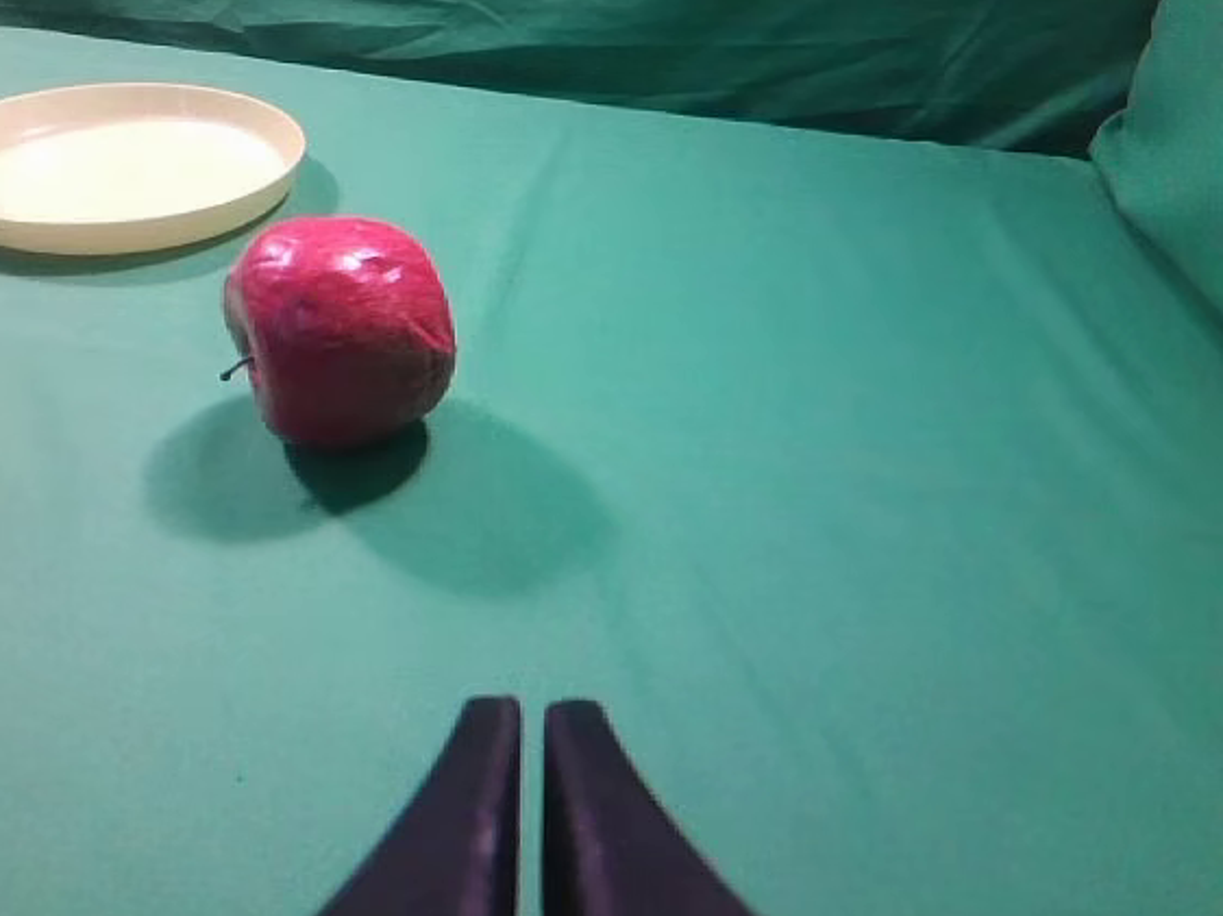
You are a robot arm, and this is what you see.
Could a parallel gripper set to 120 millimetres close around the apple near (x=338, y=329)?

Yes

Estimate depth: the apple near (x=338, y=329). [mm] Reply in plain English.

About 337 millimetres.

